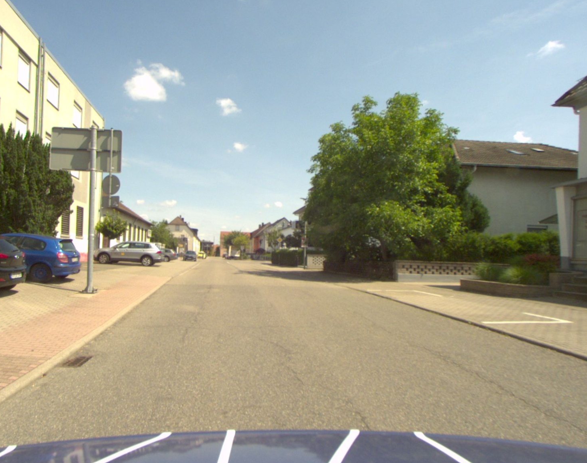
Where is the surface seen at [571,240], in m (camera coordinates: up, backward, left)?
(-0.40, -15.46, -9.95)

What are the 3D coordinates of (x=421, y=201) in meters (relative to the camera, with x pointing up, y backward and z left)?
(1.45, -19.73, -6.12)

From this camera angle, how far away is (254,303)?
10563mm

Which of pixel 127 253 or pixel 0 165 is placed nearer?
pixel 0 165

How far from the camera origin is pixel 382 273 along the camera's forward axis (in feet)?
64.4

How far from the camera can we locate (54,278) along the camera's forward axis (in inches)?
387

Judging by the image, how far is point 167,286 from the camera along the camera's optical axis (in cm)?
1303

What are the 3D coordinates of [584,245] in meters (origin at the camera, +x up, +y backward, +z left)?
(-0.56, -15.08, -10.12)

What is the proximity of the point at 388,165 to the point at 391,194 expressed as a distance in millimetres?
1549

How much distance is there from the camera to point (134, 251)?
74.4 ft

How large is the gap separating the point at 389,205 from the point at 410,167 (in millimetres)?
3695

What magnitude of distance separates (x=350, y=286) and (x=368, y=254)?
15.2 feet

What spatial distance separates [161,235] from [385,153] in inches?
1882

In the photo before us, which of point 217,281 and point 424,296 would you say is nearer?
point 424,296

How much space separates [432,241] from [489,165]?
6.23 metres

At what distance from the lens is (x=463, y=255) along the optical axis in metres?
19.1

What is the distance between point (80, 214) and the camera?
76.5 ft

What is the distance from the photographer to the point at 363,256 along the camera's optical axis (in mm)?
22282

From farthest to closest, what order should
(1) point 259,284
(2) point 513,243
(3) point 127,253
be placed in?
(3) point 127,253 → (2) point 513,243 → (1) point 259,284

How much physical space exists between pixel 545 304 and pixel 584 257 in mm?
5211

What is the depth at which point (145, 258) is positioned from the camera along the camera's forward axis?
22.8m

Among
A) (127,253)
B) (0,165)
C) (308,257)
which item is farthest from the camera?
(308,257)

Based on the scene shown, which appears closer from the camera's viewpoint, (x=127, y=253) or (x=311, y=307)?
(x=311, y=307)
